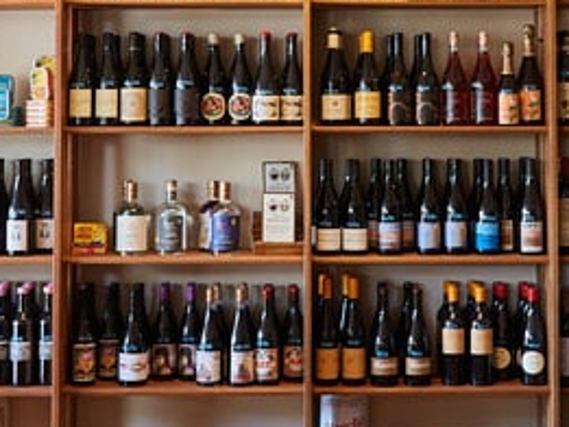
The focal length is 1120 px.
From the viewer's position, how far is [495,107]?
3560mm

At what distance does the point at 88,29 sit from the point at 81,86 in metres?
0.26

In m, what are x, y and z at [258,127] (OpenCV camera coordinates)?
(-0.08, -0.27, 3.56)

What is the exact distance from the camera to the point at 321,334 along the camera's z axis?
3.63 metres

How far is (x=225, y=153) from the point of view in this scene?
150 inches

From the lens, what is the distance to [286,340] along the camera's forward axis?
12.0 feet

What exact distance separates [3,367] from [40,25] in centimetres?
114

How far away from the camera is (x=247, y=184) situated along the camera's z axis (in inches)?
150

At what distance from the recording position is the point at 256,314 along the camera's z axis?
3.78m

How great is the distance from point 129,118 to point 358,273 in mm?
926

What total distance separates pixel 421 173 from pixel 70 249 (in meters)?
1.18

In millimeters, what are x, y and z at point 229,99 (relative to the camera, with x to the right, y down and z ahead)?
(-177, -373, 3636)

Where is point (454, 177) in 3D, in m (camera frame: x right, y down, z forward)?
(0.56, -0.12, 3.65)

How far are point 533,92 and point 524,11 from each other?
35 centimetres

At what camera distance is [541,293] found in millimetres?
3679

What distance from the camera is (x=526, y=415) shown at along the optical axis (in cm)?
379

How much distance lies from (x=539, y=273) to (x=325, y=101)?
923mm

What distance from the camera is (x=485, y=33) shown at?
357cm
